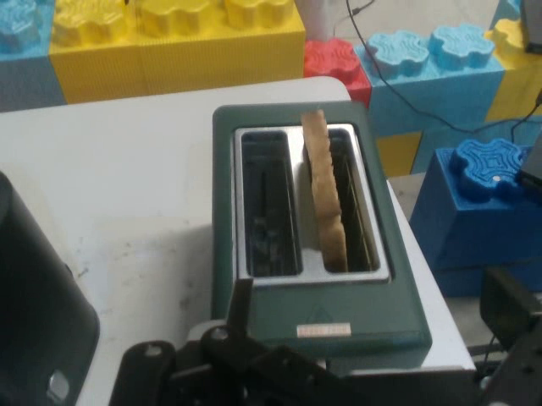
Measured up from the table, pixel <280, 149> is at 0.14 m.
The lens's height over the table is 0.42 m.
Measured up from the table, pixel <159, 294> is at 0.00 m.
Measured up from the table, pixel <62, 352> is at 0.06 m.
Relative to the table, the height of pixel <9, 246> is 0.17 m.
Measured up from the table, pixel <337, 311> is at 0.16 m.
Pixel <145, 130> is 0.00 m above the table.
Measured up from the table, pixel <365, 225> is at 0.15 m.
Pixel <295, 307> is 0.16 m above the table.
